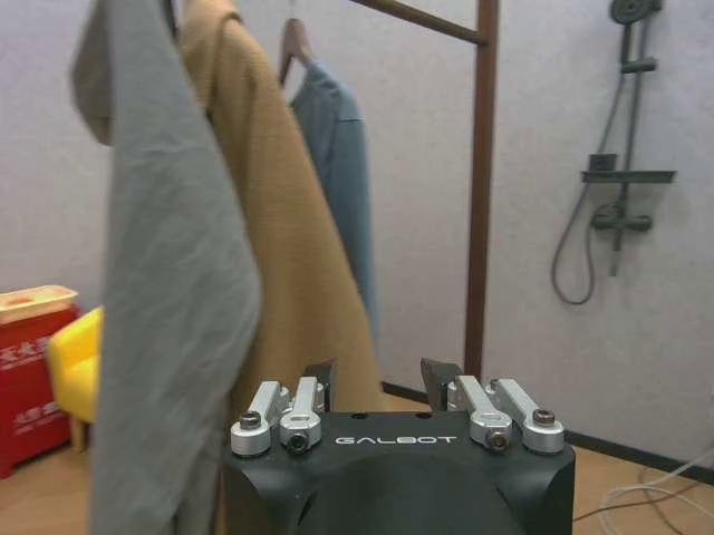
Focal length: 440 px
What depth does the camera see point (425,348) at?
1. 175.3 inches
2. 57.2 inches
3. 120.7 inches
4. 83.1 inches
4
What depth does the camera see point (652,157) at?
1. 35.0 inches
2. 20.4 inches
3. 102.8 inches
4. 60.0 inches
4
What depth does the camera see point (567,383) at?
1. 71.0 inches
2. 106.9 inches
1
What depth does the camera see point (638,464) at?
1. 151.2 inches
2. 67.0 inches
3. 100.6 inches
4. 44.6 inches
2
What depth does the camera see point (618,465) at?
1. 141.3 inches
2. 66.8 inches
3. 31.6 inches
2
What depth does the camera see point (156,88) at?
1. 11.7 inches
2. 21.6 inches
1
